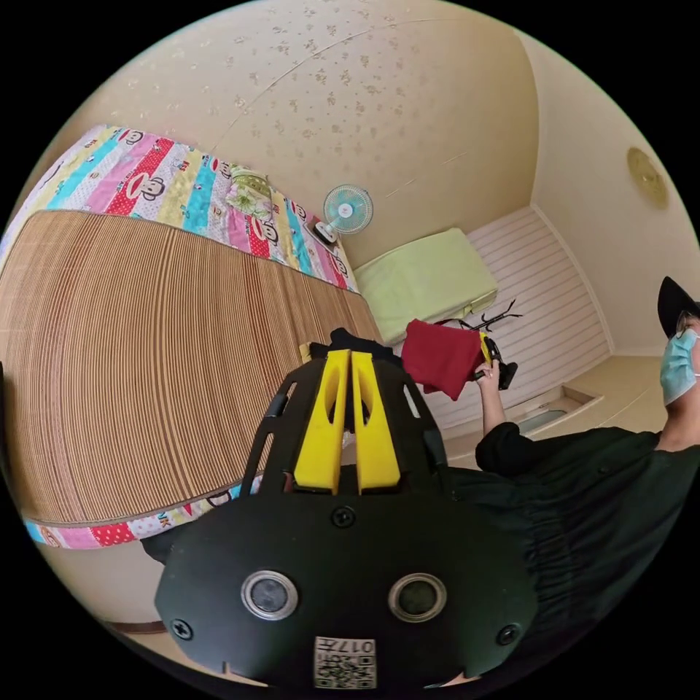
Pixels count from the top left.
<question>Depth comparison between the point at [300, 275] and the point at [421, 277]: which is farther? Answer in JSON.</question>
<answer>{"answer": "point at [421, 277]"}</answer>
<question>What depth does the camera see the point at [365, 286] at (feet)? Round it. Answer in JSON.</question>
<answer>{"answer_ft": 7}</answer>
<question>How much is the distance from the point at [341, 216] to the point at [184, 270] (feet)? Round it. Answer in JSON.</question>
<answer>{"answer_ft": 4}</answer>
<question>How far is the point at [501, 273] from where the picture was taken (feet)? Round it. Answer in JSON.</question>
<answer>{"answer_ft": 6}</answer>
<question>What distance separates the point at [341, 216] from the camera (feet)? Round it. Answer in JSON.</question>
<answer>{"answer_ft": 4}</answer>
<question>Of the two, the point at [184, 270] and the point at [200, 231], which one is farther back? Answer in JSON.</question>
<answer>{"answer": "point at [200, 231]"}</answer>
